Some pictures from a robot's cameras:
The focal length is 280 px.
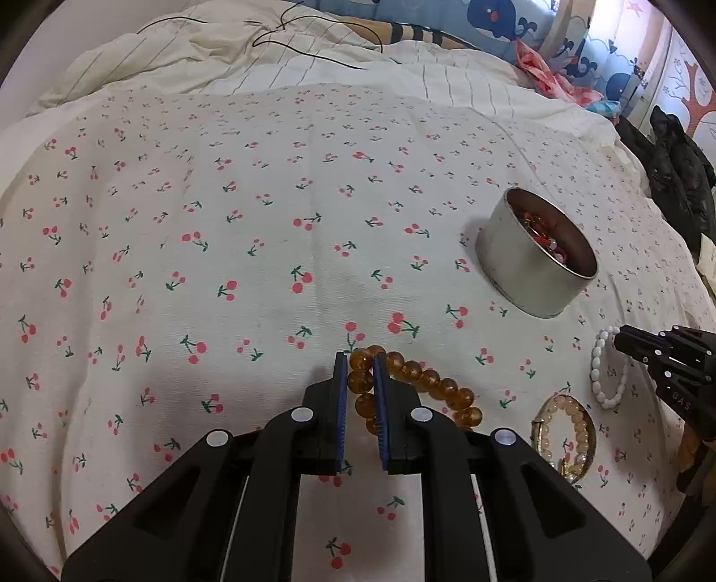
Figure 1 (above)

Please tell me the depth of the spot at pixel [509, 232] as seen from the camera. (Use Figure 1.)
16.1 cm
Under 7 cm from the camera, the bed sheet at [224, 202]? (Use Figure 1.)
no
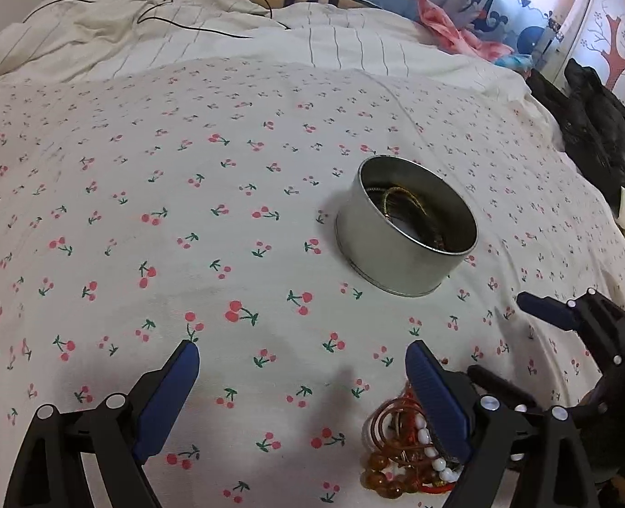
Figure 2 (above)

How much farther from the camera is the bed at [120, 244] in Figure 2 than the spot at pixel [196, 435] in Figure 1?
4.9 cm
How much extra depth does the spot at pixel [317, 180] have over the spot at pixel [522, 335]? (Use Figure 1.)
4.1 cm
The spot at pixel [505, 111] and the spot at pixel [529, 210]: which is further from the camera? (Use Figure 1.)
the spot at pixel [505, 111]
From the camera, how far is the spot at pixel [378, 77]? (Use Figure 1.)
39.5 cm
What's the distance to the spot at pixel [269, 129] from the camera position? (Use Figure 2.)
26.0 cm
